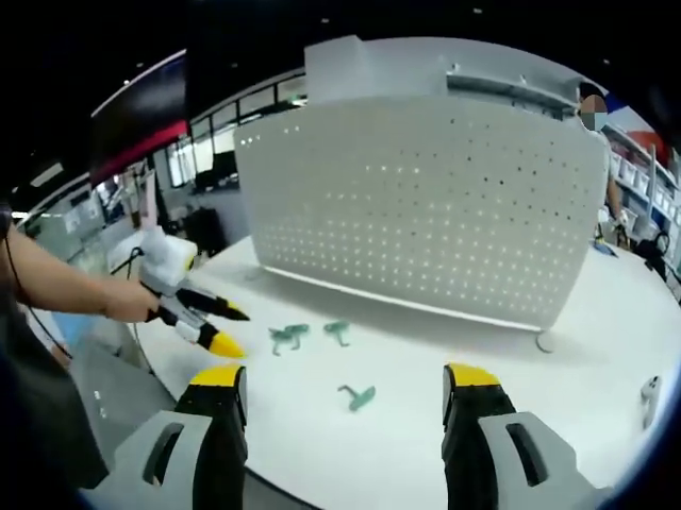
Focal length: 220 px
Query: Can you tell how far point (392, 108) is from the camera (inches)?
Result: Approx. 10.4 inches.
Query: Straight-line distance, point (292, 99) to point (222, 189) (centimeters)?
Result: Approx. 207.8 centimeters.
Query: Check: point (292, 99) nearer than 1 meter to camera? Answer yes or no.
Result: No.
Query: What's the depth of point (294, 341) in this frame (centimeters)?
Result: Approx. 36.5 centimeters.
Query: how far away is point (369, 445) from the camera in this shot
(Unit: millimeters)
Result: Approx. 204 millimeters.
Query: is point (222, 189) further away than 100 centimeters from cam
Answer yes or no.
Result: Yes.
